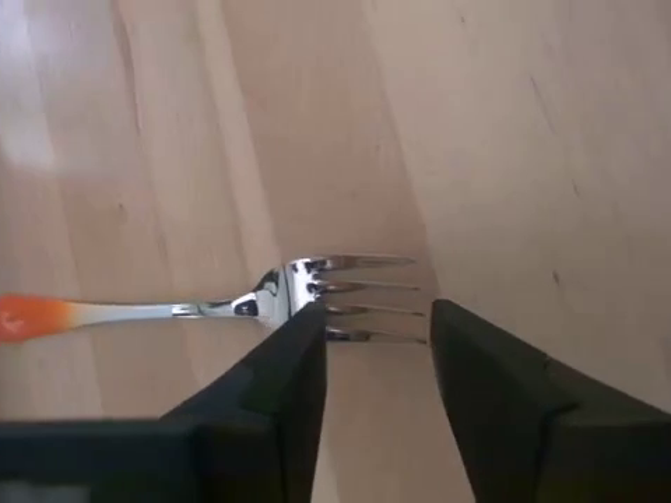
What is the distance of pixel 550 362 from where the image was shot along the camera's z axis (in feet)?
0.235

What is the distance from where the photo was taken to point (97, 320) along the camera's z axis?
0.571ft

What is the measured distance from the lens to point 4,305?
0.194 metres

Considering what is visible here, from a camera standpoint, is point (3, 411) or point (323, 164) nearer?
point (323, 164)

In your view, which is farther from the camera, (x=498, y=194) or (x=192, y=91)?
(x=192, y=91)

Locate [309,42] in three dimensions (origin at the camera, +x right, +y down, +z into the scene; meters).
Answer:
(-0.008, -0.064, 0.137)

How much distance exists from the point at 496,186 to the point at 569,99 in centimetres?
2.6

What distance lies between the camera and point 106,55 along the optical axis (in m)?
0.172

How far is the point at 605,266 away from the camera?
0.347 ft

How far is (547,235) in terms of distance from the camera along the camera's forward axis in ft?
0.364

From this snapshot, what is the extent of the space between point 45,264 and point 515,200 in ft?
0.605

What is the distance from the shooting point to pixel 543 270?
0.111 m

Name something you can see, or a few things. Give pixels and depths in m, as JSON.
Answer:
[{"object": "orange plastic handle", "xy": [24, 317], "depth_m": 0.190}]

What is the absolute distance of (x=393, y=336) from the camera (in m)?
0.125

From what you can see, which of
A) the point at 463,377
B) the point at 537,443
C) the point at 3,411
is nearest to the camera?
the point at 537,443

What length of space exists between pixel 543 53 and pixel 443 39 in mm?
26

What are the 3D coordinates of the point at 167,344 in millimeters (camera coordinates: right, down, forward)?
(-61, 33, 162)

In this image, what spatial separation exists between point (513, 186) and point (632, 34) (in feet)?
0.140
